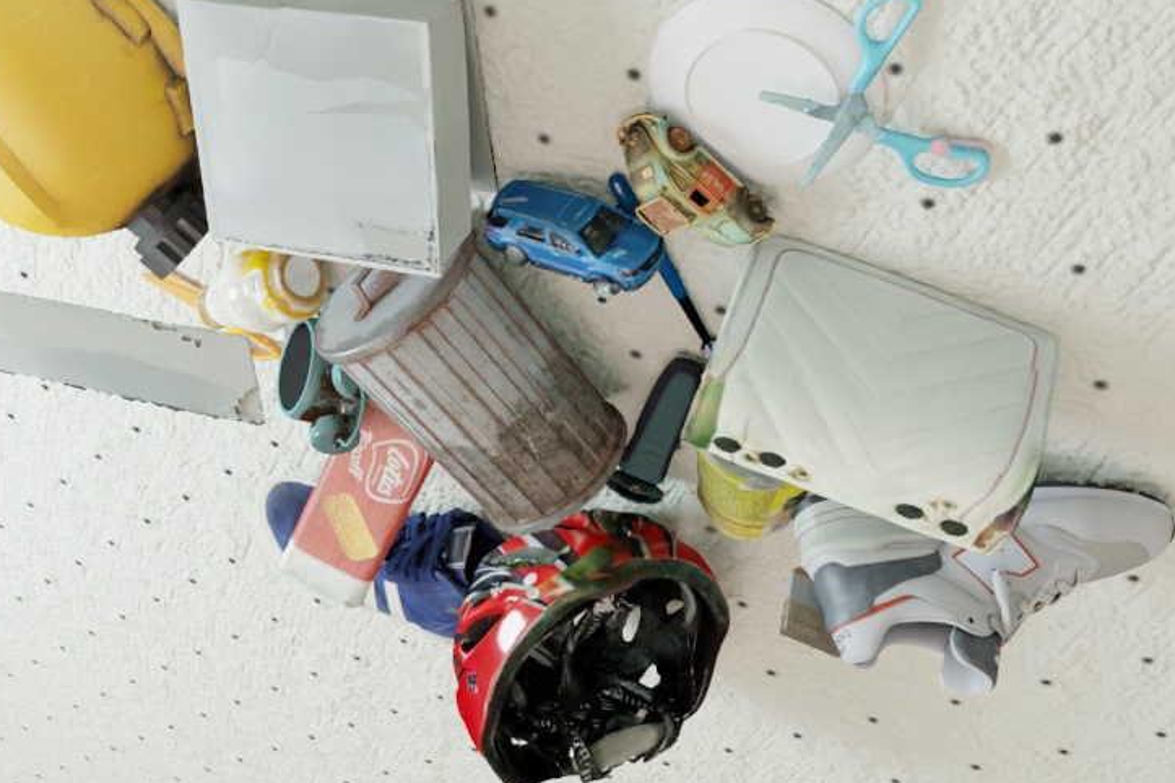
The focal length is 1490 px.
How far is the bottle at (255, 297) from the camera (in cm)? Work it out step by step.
Edges: (208, 284), (324, 302)
Physical span across the view ≈ 8.7 cm
Apparent span = √((324 − 208)² + (302 − 284)²) = 117 px
Depth = focal length × physical span / apparent span = 1490 × 8.7 / 117 = 110.8 cm
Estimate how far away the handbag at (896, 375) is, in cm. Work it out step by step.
Edges: (719, 332), (1044, 447)
Physical span across the view ≈ 20.8 cm
Apparent span = √((1044 − 719)² + (447 − 332)²) = 345 px
Depth = focal length × physical span / apparent span = 1490 × 20.8 / 345 = 89.8 cm
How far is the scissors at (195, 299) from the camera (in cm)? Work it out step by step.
Edges: (149, 272), (267, 361)
Physical span across the view ≈ 11.6 cm
Apparent span = √((267 − 149)² + (361 − 272)²) = 148 px
Depth = focal length × physical span / apparent span = 1490 × 11.6 / 148 = 116.8 cm
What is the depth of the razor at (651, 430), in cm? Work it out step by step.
Edges: (695, 358), (629, 500)
Physical span across the view ≈ 11.2 cm
Apparent span = √((695 − 629)² + (500 − 358)²) = 157 px
Depth = focal length × physical span / apparent span = 1490 × 11.2 / 157 = 106.3 cm
